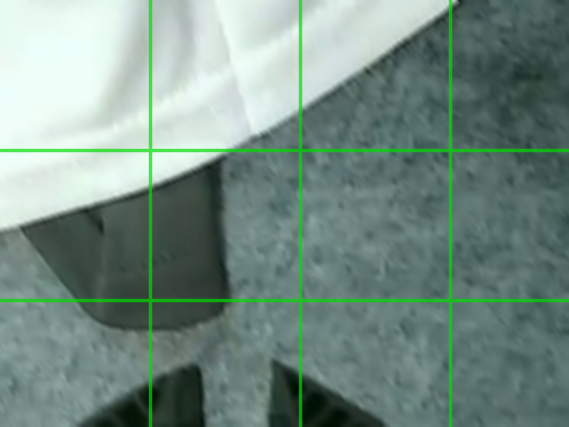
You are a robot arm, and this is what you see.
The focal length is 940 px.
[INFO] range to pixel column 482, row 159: 23 centimeters
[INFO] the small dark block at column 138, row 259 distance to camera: 22 centimeters
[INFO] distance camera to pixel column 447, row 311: 23 centimeters
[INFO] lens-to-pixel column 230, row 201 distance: 23 centimeters
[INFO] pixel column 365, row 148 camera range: 23 centimeters
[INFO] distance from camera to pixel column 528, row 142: 23 centimeters
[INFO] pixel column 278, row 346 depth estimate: 24 centimeters
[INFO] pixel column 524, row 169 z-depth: 23 centimeters
